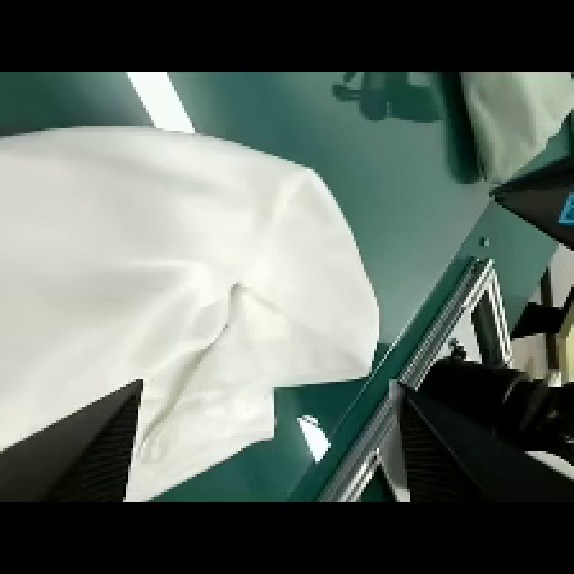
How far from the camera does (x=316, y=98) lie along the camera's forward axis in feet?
1.314

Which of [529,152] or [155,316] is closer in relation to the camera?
[155,316]

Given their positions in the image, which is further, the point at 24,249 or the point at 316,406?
the point at 316,406

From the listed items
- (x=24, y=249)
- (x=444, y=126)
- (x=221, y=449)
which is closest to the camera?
(x=24, y=249)

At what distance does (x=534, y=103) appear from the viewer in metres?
0.562

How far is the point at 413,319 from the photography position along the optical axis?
53.8 cm

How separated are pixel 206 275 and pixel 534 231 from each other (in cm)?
52.2

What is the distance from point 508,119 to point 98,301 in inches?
16.20

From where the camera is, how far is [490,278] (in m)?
0.618

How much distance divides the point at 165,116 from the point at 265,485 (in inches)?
9.80

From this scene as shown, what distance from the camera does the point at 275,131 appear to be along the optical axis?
0.378 m

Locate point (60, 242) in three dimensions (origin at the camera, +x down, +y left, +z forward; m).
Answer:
(-0.025, 0.094, 0.279)

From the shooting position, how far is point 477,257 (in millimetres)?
617

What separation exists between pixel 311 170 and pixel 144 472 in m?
0.214

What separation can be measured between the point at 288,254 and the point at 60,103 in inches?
6.76

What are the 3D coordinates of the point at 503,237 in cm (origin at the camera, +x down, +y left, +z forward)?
(-6.5, -25.4, 66.2)

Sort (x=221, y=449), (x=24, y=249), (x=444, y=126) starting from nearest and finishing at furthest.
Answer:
(x=24, y=249)
(x=221, y=449)
(x=444, y=126)

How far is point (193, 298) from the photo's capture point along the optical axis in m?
0.341

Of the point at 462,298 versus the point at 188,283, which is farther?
the point at 462,298

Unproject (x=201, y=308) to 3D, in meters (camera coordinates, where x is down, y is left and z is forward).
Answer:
(0.007, 0.037, 0.348)

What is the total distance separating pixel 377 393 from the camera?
1.676 ft

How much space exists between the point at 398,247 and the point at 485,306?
0.175 metres

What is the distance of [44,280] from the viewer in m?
0.277
